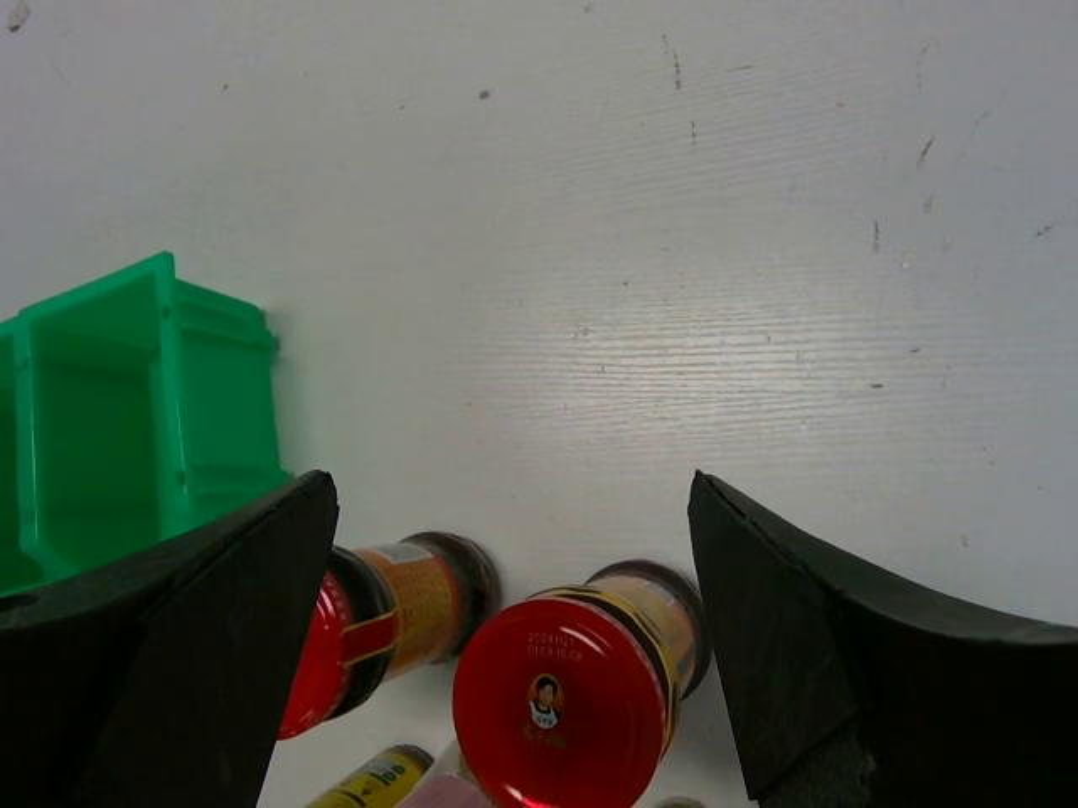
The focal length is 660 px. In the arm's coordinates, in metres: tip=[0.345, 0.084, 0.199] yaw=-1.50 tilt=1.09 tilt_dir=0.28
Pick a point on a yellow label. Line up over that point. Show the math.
Yellow label: pixel (383, 781)
Where the gripper would land: (667, 505)
Error right in the image: about -0.132 m
Error up in the image: about -0.132 m
Image right, in the arm's axes = (cos(yaw), sin(yaw)) = (cos(-1.50), sin(-1.50)) = (0.071, -0.997)
Image up, in the arm's axes = (-sin(yaw), cos(yaw)) = (0.997, 0.071)
Move = error right * image right + error up * image up = -0.132 * (0.071, -0.997) + (-0.132) * (0.997, 0.071) = (-0.141, 0.122) m
Goal = tip + move = (0.345, 0.084) + (-0.141, 0.122) = (0.204, 0.206) m
Distance to move = sqrt((-0.141)^2 + 0.122^2) = 0.186 m
Already lined up (within 0.02 m)? 0.186 >= 0.02, so no
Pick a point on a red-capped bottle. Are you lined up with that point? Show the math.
Red-capped bottle: pixel (575, 680)
Where the gripper would land: (667, 505)
Error right in the image: about -0.003 m
Error up in the image: about -0.053 m
Image right, in the arm's axes = (cos(yaw), sin(yaw)) = (cos(-1.50), sin(-1.50)) = (0.071, -0.997)
Image up, in the arm's axes = (-sin(yaw), cos(yaw)) = (0.997, 0.071)
Move = error right * image right + error up * image up = -0.003 * (0.071, -0.997) + (-0.053) * (0.997, 0.071) = (-0.053, -0.001) m
Goal = tip + move = (0.345, 0.084) + (-0.053, -0.001) = (0.292, 0.083) m
Distance to move = sqrt((-0.053)^2 + (-0.001)^2) = 0.053 m
Lined up (within 0.02 m)? 0.053 >= 0.02, so no
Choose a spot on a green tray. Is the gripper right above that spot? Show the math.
Green tray: pixel (140, 433)
Where the gripper would land: (667, 505)
Error right in the image: about -0.343 m
Error up in the image: about 0.045 m
Image right, in the arm's axes = (cos(yaw), sin(yaw)) = (cos(-1.50), sin(-1.50)) = (0.071, -0.997)
Image up, in the arm's axes = (-sin(yaw), cos(yaw)) = (0.997, 0.071)
Move = error right * image right + error up * image up = -0.343 * (0.071, -0.997) + 0.045 * (0.997, 0.071) = (0.021, 0.345) m
Goal = tip + move = (0.345, 0.084) + (0.021, 0.345) = (0.366, 0.429) m
Distance to move = sqrt(0.021^2 + 0.345^2) = 0.346 m
Lined up (within 0.02 m)? 0.346 >= 0.02, so no
